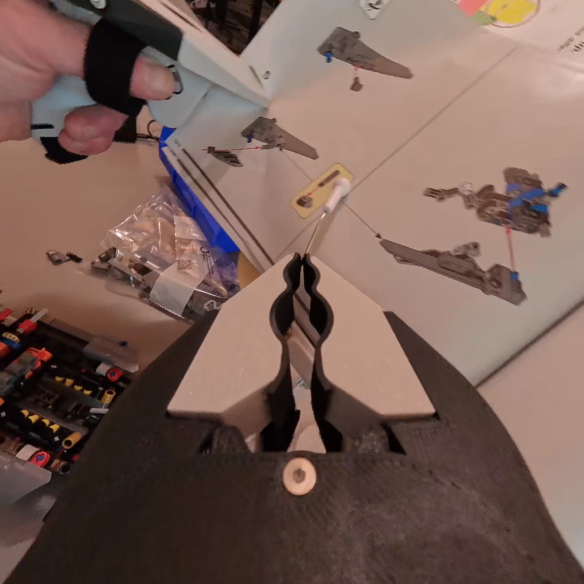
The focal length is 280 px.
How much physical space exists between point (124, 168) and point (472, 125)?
475 millimetres

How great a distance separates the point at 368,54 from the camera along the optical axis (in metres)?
0.170

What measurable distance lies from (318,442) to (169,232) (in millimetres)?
310

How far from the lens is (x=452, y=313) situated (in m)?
0.131

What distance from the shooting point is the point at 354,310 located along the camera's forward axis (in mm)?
94

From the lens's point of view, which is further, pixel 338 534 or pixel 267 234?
pixel 267 234

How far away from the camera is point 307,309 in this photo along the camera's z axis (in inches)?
6.27

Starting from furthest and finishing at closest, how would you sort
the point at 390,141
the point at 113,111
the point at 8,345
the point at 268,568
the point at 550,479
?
the point at 8,345 → the point at 113,111 → the point at 390,141 → the point at 550,479 → the point at 268,568

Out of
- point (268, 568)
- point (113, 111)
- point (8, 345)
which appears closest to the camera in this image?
point (268, 568)

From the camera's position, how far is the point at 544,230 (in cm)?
12.4

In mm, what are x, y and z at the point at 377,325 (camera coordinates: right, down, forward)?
(27, 10, 88)

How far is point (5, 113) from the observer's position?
0.166m

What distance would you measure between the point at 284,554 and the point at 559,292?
0.147m

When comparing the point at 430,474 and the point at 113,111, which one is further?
the point at 113,111

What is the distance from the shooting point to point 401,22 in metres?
0.164

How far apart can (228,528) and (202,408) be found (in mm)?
26

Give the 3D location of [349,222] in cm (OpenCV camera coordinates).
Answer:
(3.4, -4.1, 16.2)

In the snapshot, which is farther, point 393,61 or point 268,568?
point 393,61

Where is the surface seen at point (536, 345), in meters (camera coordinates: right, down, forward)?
(0.107, 0.023, 0.118)

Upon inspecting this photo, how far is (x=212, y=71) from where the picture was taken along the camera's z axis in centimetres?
16.3

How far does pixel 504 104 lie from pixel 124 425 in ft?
0.705

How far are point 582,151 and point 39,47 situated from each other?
0.874 feet

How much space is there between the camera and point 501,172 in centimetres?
13.7
